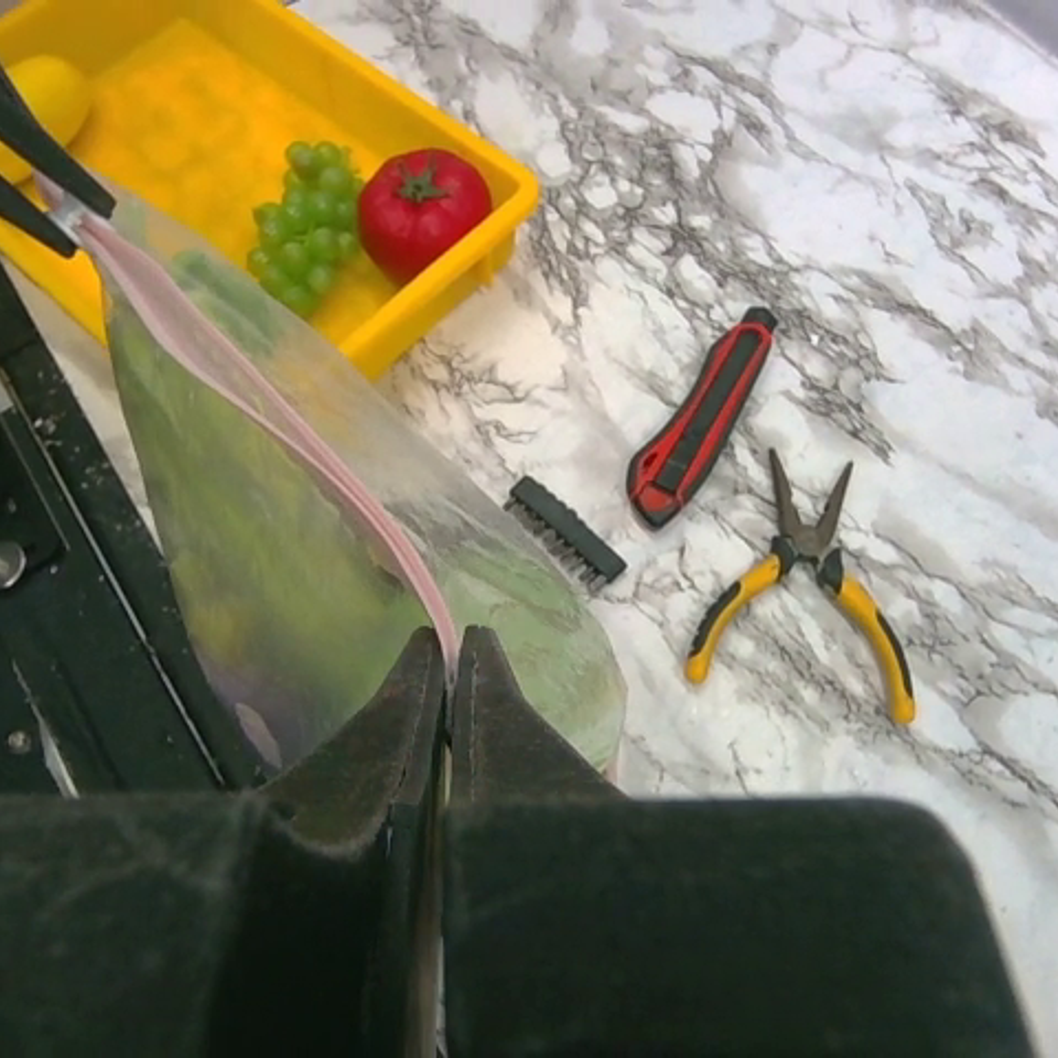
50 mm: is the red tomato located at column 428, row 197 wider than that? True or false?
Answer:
True.
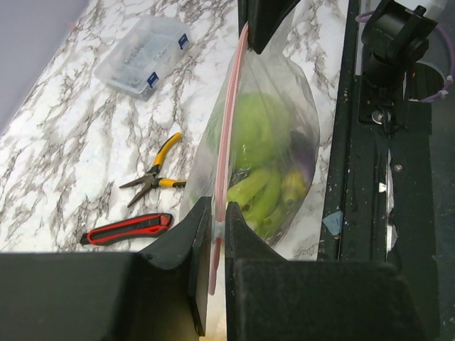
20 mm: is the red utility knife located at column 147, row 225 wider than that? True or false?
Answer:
True.
